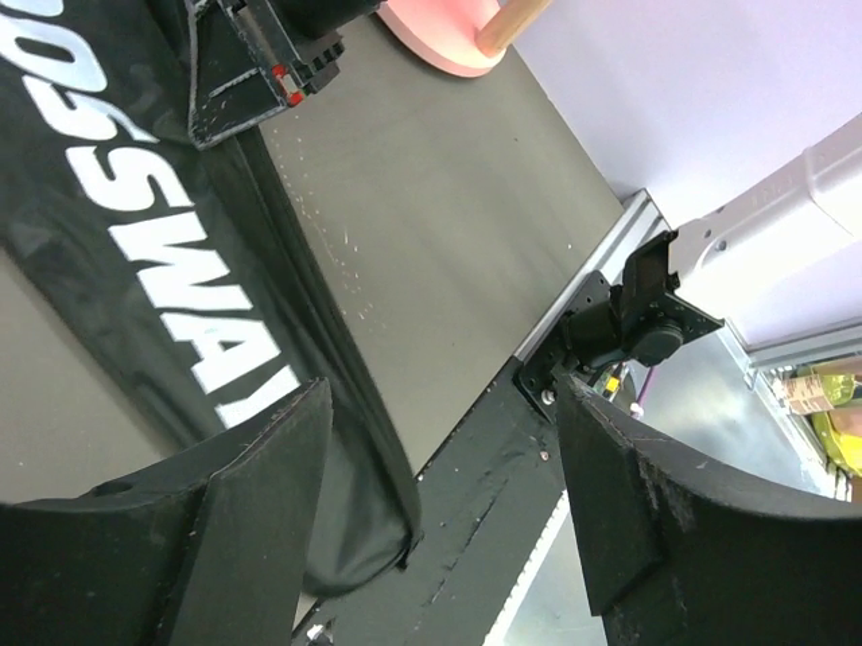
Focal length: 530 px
[INFO] the black bag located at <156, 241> range from camera: 30.3 centimeters.
[INFO] the black bag L/R of the gripper: Left.
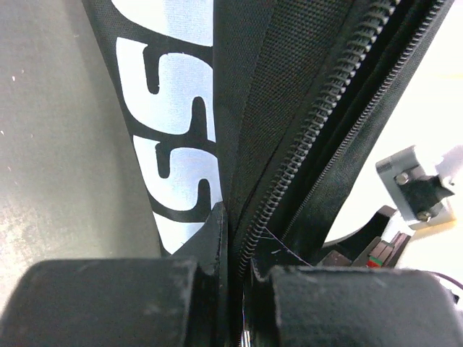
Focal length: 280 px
[INFO] the black toothed zipper located at <380, 14> range from camera: 6.5 centimeters.
[INFO] the black toothed zipper located at <380, 14> L/R of the gripper: Right.
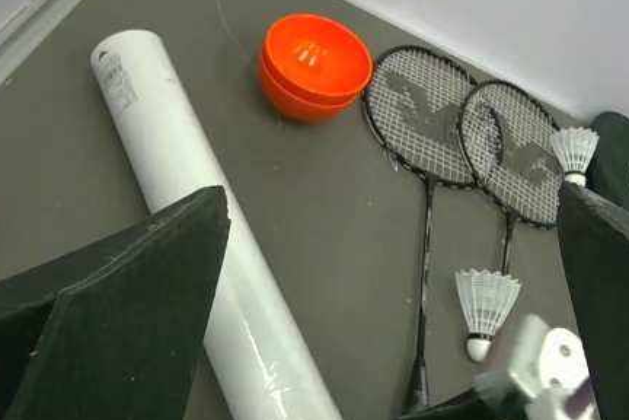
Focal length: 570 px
[INFO] the shuttlecock located at <487, 293> range from camera: 53.4 centimeters.
[INFO] the long white tube L/R of the gripper: Left.
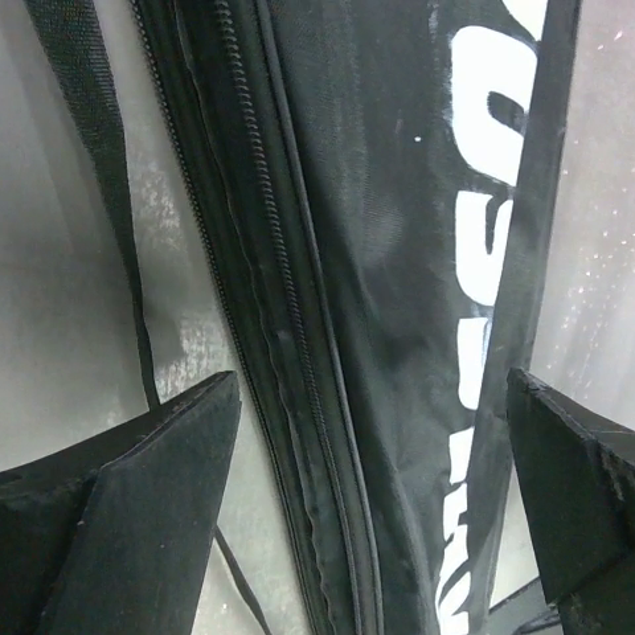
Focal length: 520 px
[INFO] the black toothed zipper range from camera: 13.3 centimeters.
[INFO] the black toothed zipper L/R of the gripper: Left.
